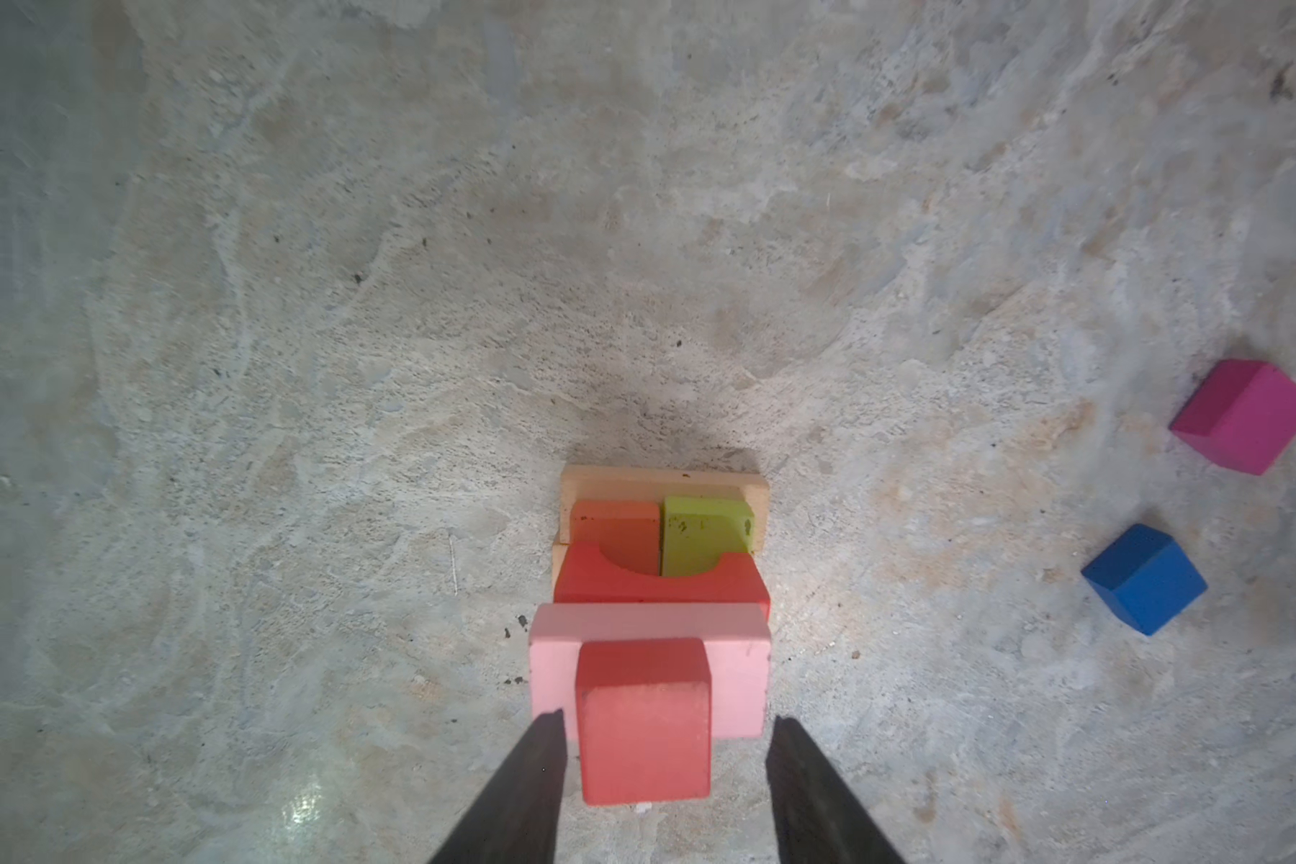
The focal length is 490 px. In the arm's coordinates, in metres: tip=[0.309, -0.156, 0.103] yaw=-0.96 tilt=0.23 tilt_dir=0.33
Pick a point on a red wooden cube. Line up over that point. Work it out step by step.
Red wooden cube: at (643, 718)
Going straight down, the gripper lands at: (664, 700)
Gap right in the image ≈ -0.004 m
Gap up in the image ≈ -0.004 m
Image right, in the arm's axes = (cos(yaw), sin(yaw)) = (cos(-0.96), sin(-0.96)) = (0.574, -0.819)
Image up, in the arm's axes = (-sin(yaw), cos(yaw)) = (0.819, 0.574)
Move = gap right × image right + gap up × image up = -0.004 × (0.574, -0.819) + (-0.004) × (0.819, 0.574) = (-0.006, 0.001) m
Goal = tip + move = (0.309, -0.156) + (-0.006, 0.001) = (0.303, -0.155) m
Length of the move = √((-0.006)² + 0.001²) = 0.006 m
Lined up to begin with (within 0.02 m)? 0.006 < 0.02, so yes
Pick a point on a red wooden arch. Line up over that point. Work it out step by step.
Red wooden arch: at (657, 591)
Going straight down, the gripper lands at: (664, 700)
Gap right in the image ≈ 0.000 m
Gap up in the image ≈ 0.006 m
Image right, in the arm's axes = (cos(yaw), sin(yaw)) = (cos(-0.96), sin(-0.96)) = (0.574, -0.819)
Image up, in the arm's axes = (-sin(yaw), cos(yaw)) = (0.819, 0.574)
Move = gap right × image right + gap up × image up = 0.000 × (0.574, -0.819) + 0.006 × (0.819, 0.574) = (0.005, 0.003) m
Goal = tip + move = (0.309, -0.156) + (0.005, 0.003) = (0.314, -0.153) m
Length of the move = √(0.005² + 0.003²) = 0.006 m
Lined up to begin with (within 0.02 m)? 0.006 < 0.02, so yes
